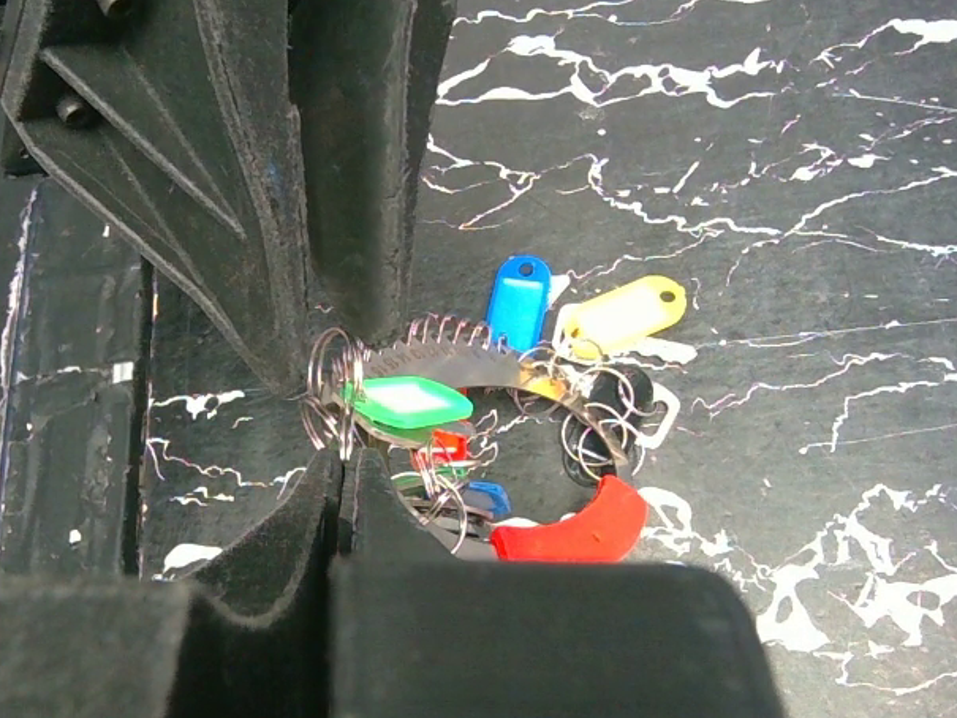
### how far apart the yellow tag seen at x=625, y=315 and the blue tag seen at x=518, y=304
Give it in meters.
approx. 0.041 meters

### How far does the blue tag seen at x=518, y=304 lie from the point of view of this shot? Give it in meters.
approx. 0.271 meters

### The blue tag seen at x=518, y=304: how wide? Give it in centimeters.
approx. 2.2 centimeters

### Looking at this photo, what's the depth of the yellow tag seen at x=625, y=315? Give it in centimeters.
approx. 26.6 centimeters

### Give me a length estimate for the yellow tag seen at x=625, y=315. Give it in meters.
approx. 0.052 meters

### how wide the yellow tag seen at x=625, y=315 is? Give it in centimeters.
approx. 2.2 centimeters

